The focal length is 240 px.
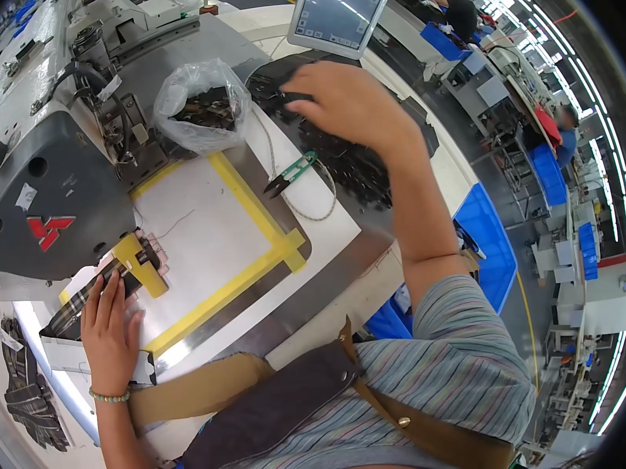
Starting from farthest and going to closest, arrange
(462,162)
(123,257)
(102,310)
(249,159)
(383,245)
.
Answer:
(462,162) > (383,245) > (249,159) > (123,257) > (102,310)

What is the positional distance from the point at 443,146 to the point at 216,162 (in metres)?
0.526

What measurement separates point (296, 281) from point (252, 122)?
0.262m

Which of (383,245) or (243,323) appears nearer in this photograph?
(243,323)

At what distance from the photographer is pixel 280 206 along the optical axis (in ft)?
1.137

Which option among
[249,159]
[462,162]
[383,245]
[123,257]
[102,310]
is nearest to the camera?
[102,310]

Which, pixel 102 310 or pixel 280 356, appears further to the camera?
pixel 280 356

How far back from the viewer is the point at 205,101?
32.9 centimetres

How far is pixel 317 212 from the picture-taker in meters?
0.360

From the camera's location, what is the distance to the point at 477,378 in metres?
0.143

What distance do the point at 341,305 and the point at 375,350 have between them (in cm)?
13.2

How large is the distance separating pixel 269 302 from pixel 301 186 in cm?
17.7

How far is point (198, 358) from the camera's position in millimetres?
266

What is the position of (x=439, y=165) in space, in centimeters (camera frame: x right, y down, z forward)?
(30.0, -16.3, 49.6)

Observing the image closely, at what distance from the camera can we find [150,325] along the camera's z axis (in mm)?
256

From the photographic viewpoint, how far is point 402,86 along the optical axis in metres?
0.523

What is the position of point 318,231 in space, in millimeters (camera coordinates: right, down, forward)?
(8, -5, 355)

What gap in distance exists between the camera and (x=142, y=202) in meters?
0.282

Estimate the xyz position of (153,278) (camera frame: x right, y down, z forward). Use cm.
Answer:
(-21.3, 5.8, 26.8)

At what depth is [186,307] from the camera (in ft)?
0.906

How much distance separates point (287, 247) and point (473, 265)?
55.7cm

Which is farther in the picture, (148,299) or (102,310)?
(148,299)

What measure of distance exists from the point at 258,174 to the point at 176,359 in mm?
292
